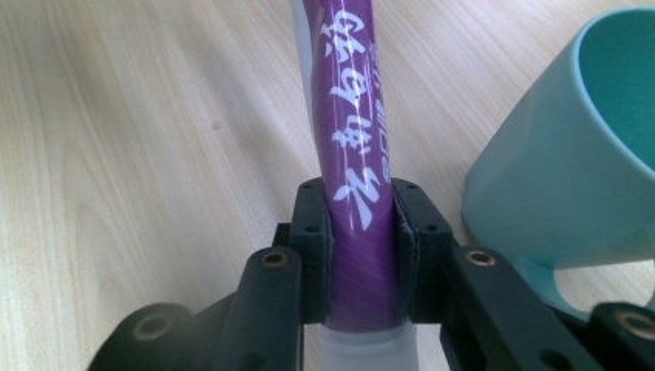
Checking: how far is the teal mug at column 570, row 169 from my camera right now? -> about 111 mm
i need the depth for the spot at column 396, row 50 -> about 247 mm
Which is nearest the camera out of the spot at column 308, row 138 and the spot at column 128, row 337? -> the spot at column 128, row 337
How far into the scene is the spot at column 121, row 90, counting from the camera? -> about 210 mm
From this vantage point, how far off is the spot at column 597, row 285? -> about 183 mm
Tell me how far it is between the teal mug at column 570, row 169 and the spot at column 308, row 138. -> about 135 mm
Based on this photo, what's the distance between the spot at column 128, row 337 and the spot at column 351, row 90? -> about 68 mm
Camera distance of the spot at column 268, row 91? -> about 220 mm
